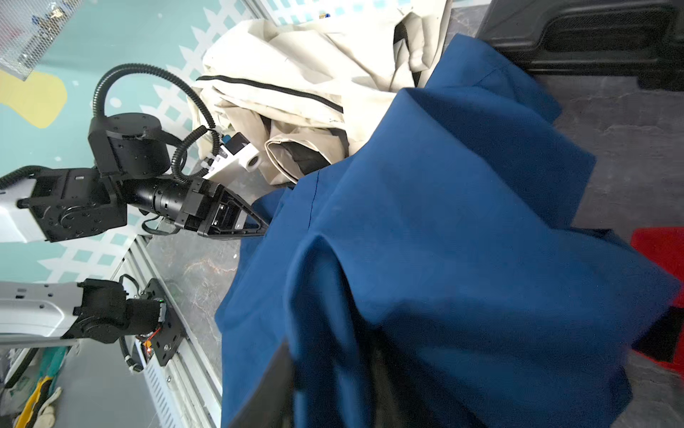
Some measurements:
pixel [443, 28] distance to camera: 40.9cm
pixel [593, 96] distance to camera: 27.1cm
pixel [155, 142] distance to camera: 29.3cm
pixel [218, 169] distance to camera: 34.6cm
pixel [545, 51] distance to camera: 27.3cm
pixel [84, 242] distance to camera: 61.8cm
